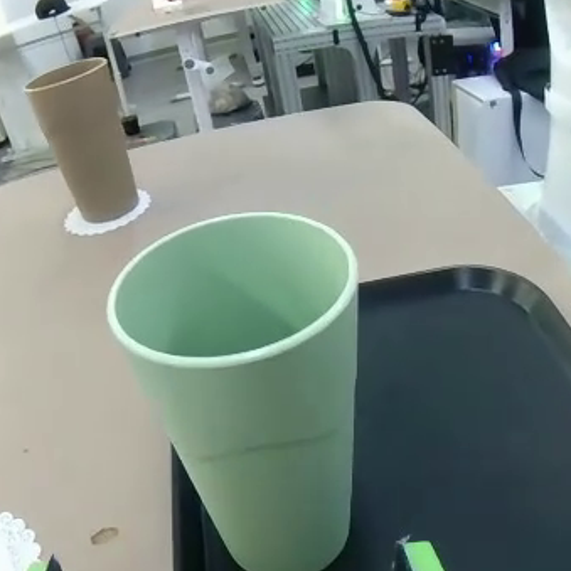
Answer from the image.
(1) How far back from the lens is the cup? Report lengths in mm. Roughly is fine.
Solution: 184 millimetres
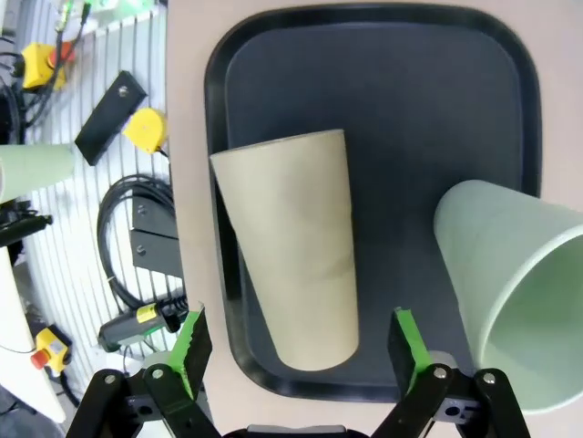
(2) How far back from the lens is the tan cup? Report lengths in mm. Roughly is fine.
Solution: 188 millimetres
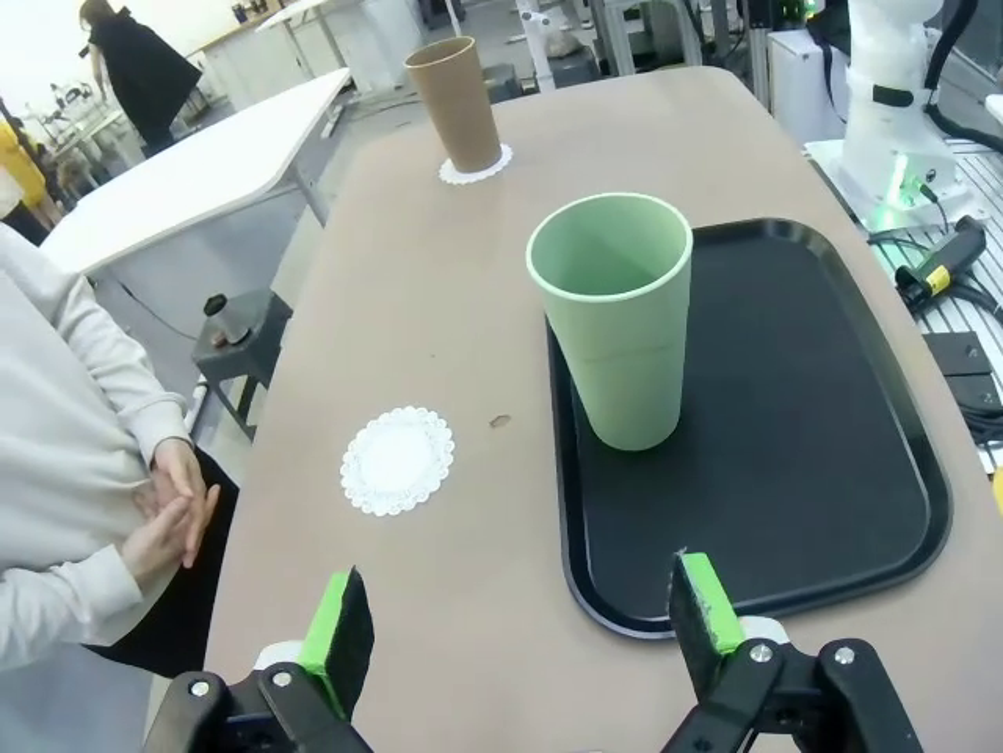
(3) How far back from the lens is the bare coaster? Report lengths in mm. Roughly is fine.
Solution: 438 millimetres
